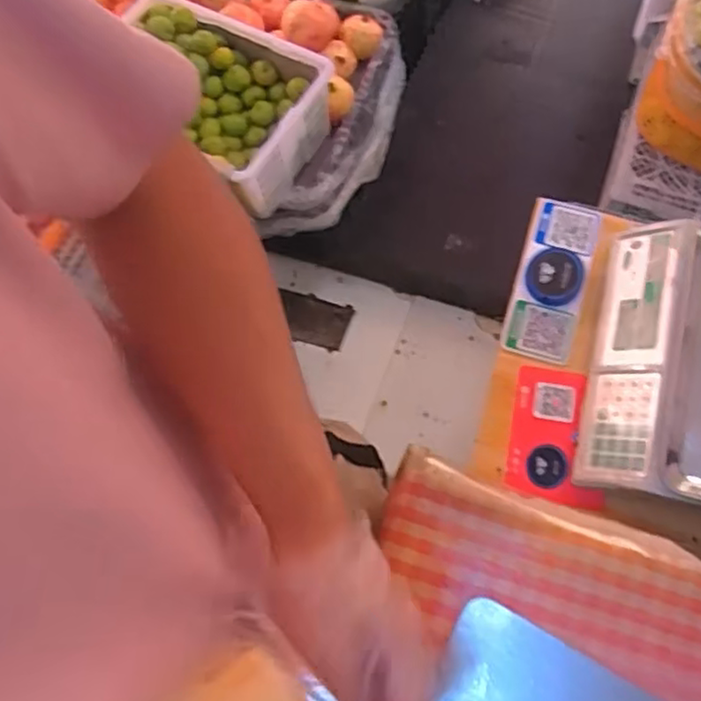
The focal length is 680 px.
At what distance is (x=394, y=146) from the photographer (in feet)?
5.410

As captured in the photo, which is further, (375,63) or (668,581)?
(375,63)

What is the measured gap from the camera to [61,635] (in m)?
0.282

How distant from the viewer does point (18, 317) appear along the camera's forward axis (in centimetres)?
27.1

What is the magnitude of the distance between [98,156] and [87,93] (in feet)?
0.091

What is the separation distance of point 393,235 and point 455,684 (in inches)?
43.98

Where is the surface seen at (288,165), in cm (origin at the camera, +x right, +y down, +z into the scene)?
(-10.3, -34.7, 125.6)

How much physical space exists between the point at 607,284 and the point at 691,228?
12.8cm

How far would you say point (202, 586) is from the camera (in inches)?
14.32

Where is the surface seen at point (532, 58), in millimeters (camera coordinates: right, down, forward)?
(503, -806, 1713)

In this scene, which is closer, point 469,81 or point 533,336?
point 533,336

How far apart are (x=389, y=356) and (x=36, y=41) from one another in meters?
1.324

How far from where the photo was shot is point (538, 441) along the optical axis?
79.9 cm

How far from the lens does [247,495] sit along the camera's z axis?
15.17 inches

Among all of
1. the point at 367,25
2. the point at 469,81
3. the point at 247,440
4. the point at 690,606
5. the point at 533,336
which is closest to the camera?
the point at 247,440

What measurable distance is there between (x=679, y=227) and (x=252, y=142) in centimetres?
82.2

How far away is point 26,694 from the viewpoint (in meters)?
0.273

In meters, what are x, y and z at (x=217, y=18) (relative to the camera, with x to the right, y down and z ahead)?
(-0.232, -0.612, 1.240)

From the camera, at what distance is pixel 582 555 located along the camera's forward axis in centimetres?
59.9

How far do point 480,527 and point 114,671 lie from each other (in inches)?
14.95

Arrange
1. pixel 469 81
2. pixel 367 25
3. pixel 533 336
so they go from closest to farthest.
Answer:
pixel 533 336 < pixel 367 25 < pixel 469 81

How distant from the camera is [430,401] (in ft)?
4.978

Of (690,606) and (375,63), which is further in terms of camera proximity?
(375,63)
